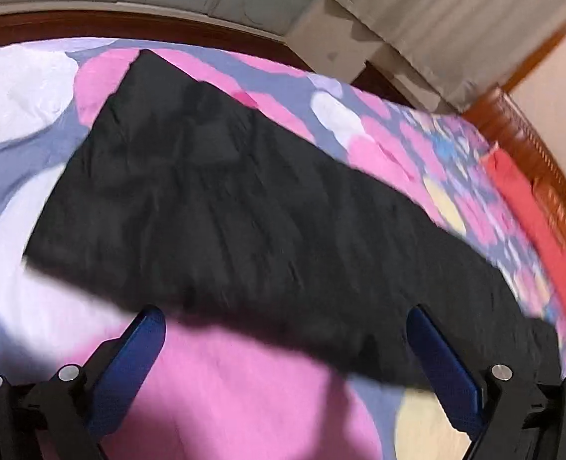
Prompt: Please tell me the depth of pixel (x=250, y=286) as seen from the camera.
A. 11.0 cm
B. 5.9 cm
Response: A

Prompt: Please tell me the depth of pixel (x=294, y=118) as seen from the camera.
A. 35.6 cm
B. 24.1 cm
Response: B

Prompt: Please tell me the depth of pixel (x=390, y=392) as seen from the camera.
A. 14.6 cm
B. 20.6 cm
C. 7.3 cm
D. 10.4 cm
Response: A

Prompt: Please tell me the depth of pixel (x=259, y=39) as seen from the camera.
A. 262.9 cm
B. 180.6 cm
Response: B

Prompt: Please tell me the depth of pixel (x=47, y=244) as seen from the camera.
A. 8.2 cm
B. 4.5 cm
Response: A

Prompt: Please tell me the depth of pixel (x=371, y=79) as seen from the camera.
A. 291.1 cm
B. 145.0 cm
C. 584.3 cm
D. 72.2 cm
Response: B

